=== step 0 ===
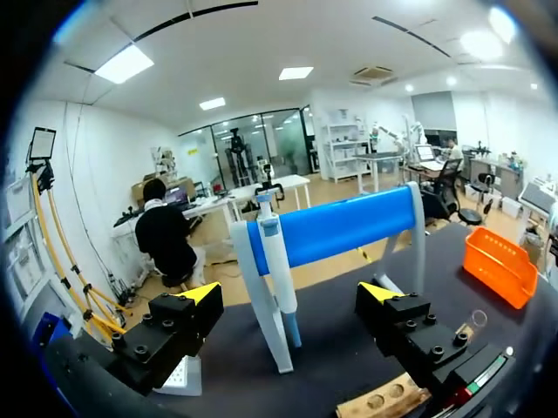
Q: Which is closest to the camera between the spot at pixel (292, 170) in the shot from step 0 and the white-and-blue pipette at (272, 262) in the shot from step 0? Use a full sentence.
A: Between the white-and-blue pipette at (272, 262) in the shot from step 0 and the spot at pixel (292, 170) in the shot from step 0, the nearer to the camera turns out to be the white-and-blue pipette at (272, 262) in the shot from step 0.
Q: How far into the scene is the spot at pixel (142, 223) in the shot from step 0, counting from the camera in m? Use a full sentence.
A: Looking through the camera, the spot at pixel (142, 223) in the shot from step 0 is about 1.06 m away.
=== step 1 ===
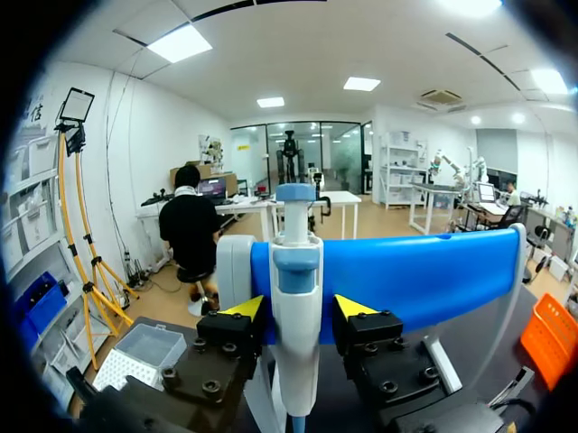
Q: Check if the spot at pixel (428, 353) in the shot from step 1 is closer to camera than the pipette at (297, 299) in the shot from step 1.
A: no
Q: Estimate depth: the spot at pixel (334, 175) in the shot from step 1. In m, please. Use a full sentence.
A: As far as I can tell, the spot at pixel (334, 175) in the shot from step 1 is 5.50 m from the camera.
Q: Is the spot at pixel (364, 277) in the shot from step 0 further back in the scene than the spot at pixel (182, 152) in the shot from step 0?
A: no
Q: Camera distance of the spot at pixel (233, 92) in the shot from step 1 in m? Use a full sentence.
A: The image puts the spot at pixel (233, 92) in the shot from step 1 at a depth of 2.95 m.
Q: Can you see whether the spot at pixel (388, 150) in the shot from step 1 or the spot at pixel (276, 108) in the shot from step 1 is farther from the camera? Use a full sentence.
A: Seen from the camera, of the spot at pixel (388, 150) in the shot from step 1 and the spot at pixel (276, 108) in the shot from step 1 the further one is the spot at pixel (276, 108) in the shot from step 1.
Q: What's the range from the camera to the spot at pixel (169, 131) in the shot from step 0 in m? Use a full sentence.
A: The distance between the camera and the spot at pixel (169, 131) in the shot from step 0 comes out to 4.00 m.
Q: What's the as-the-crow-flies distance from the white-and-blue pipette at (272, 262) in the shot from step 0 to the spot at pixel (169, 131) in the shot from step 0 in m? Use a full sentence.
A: The distance of the white-and-blue pipette at (272, 262) in the shot from step 0 from the spot at pixel (169, 131) in the shot from step 0 is about 5.62 m.
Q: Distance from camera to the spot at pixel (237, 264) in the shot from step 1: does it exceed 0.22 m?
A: no
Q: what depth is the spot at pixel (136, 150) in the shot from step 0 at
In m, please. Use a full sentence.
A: The spot at pixel (136, 150) in the shot from step 0 has a depth from the camera of 2.40 m.
